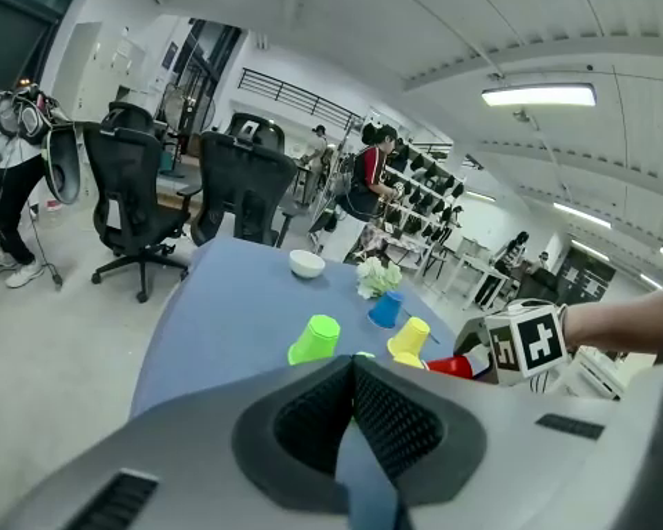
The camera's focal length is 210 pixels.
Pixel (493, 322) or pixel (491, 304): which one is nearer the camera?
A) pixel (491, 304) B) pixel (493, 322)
B
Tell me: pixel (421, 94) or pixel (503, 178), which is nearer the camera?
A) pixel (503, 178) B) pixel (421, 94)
B
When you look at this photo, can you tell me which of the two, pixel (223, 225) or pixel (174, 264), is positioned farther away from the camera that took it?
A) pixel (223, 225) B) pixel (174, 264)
B
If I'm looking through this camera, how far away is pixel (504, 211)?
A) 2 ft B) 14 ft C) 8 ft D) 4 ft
B
